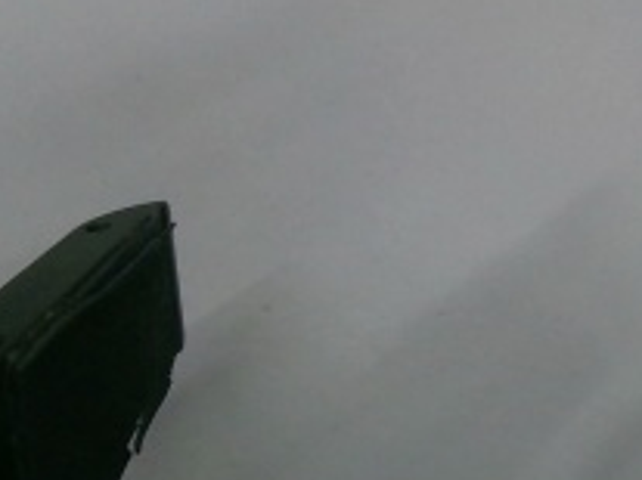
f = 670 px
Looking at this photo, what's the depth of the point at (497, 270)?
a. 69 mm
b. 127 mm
b
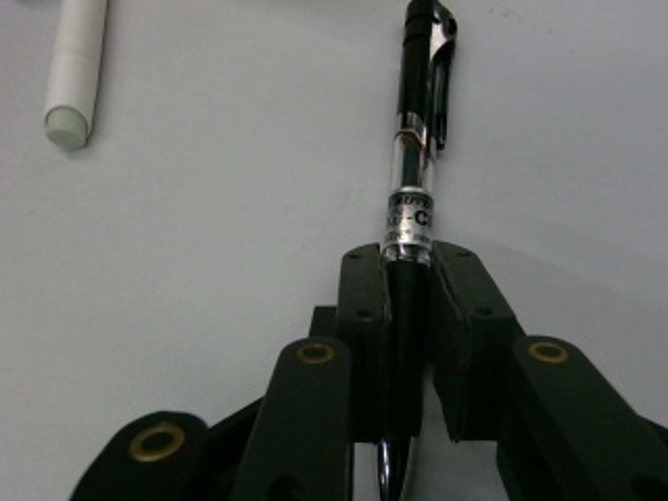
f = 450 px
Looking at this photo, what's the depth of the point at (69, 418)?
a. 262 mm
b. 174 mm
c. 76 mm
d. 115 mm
d
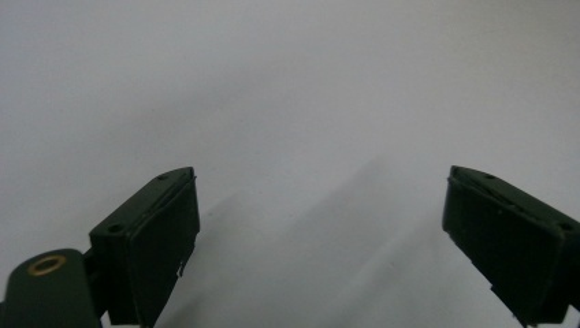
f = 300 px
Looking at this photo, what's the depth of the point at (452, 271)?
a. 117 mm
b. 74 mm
a
